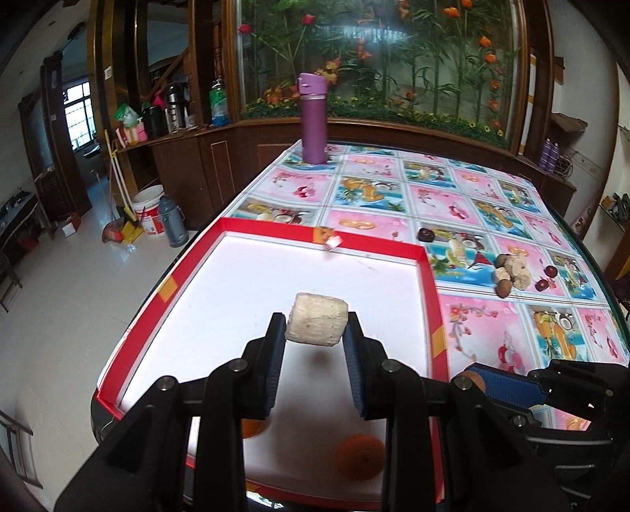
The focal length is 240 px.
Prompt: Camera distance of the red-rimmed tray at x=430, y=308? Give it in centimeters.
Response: 21.3 cm.

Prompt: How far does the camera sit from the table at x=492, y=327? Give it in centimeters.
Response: 20.5 cm.

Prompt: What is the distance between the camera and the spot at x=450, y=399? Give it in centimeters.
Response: 6.1 cm.

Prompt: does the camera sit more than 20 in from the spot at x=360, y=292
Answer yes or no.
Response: No.

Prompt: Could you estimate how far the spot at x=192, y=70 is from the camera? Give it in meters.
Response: 1.014 m.

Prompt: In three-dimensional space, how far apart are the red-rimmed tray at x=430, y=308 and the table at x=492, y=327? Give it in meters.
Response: 0.088 m.

